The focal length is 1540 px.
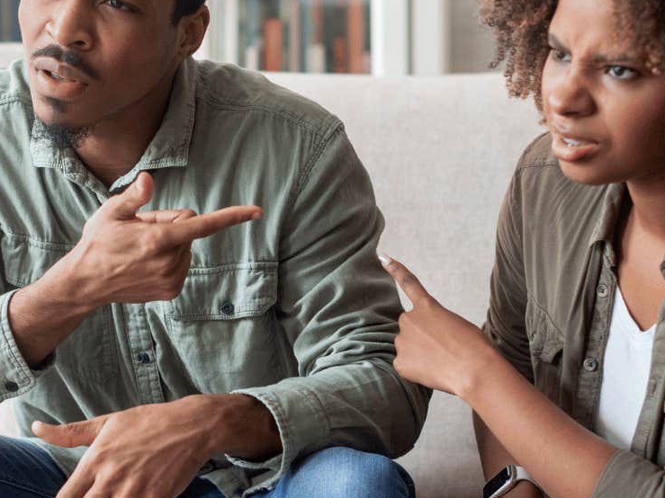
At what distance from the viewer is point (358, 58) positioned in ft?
9.91

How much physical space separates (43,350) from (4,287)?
0.18m

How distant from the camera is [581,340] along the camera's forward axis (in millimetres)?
1376

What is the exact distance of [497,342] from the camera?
1.49 metres

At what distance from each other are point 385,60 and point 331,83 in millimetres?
1127

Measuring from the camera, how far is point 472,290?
1.79 m

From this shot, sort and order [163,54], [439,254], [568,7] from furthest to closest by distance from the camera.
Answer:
[439,254], [163,54], [568,7]

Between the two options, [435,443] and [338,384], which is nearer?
[338,384]

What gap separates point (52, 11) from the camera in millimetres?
1464

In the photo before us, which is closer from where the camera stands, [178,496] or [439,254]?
[178,496]

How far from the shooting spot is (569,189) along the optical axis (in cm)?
143

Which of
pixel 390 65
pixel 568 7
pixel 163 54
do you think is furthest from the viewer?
pixel 390 65

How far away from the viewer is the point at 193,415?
1333 millimetres

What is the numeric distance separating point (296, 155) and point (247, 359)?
208 mm

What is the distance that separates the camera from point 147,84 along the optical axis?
4.94 ft

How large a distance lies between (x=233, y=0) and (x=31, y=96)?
1.57 m

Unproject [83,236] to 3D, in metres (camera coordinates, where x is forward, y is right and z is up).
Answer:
(1.36, -0.22, 0.01)

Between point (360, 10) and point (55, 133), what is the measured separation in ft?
5.16

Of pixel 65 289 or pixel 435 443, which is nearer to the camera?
pixel 65 289

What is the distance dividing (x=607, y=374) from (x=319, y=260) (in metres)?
0.31

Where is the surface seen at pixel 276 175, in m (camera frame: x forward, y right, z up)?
(1.54, -0.06, 0.07)

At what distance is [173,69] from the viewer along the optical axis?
1.57 metres

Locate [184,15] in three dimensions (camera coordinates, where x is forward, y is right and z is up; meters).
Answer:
(1.56, -0.15, 0.24)
